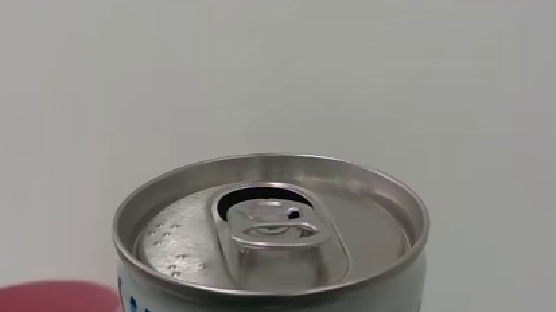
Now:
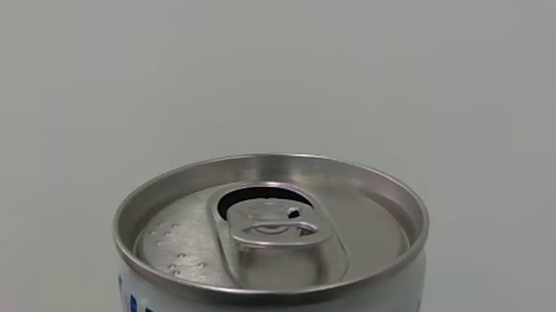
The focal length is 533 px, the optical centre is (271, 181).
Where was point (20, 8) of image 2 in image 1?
[160, 63]
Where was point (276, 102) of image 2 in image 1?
[328, 118]
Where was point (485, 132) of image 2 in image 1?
[459, 131]
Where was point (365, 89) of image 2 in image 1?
[384, 107]
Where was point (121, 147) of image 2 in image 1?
[227, 150]
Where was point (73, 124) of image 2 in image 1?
[194, 136]
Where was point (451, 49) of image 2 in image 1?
[436, 81]
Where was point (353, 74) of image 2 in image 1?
[376, 98]
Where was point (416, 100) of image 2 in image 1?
[416, 113]
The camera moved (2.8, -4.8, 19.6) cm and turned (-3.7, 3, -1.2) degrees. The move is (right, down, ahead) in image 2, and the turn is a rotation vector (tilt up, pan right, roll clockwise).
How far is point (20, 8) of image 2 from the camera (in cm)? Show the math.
Match in image 1: (160, 63)
Lens distortion: small
With the camera's turn undone = (160, 63) rotated by (3.7, -3, 1.2) degrees = (131, 22)
Parallax in x = 131 − 20 = 111 px
Pixels from centre = 131 − 271 = -140 px
Depth = (focal length × move right − pixels from centre × move ahead) ÷ parallax = (533 × 2.8 − (-140) × 19.6) ÷ 111 = (1492.4 − (-2744)) ÷ 111 = 4236.4 ÷ 111 = 38.2 cm
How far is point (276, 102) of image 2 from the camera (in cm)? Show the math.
Match in image 1: (328, 118)
Lens distortion: small
With the camera's turn undone = (328, 118) rotated by (3.7, -3, 1.2) degrees = (302, 84)
Parallax in x = 302 − 276 = 26 px
Pixels from centre = 302 − 271 = 31 px
Depth = (focal length × move right − pixels from centre × move ahead) ÷ parallax = (533 × 2.8 − 31 × 19.6) ÷ 26 = (1492.4 − 607.6) ÷ 26 = 884.8 ÷ 26 = 34.0 cm
